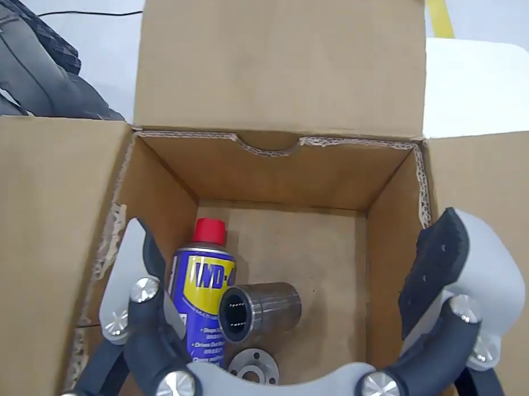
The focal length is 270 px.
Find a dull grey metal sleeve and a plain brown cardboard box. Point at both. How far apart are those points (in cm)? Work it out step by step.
Dull grey metal sleeve: pixel (263, 307), depth ≈ 23.9 cm
Plain brown cardboard box: pixel (278, 56), depth ≈ 20.7 cm
Gap in the image plane ≈ 20.7 cm
Depth gap = 23.9 - 20.7 = 3.2 cm
Total distance = √(gap in the image plane² + depth gap²) = √(20.7² + 3.2²) = 20.9 cm
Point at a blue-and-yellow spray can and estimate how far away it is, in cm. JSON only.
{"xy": [202, 284], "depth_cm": 25.4}
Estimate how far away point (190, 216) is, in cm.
32.0
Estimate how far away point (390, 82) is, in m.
0.20
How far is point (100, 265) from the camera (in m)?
0.18
